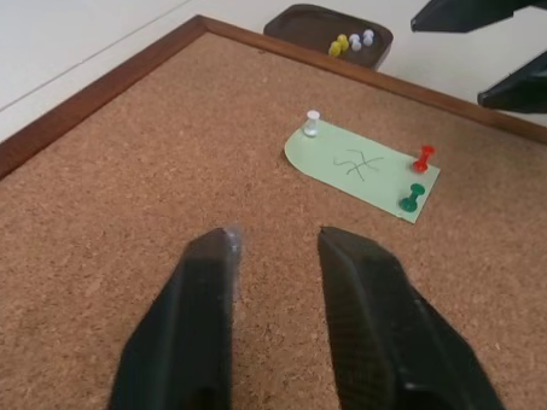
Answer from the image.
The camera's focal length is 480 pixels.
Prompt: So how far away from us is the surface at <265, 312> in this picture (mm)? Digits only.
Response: 174

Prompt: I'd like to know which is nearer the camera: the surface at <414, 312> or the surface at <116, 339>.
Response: surface at <414, 312>

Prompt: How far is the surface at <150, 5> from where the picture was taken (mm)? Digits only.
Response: 384

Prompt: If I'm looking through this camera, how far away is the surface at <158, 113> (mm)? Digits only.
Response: 253

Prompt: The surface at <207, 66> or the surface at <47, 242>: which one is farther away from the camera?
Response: surface at <207, 66>

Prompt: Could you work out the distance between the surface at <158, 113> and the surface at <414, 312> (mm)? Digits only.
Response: 210

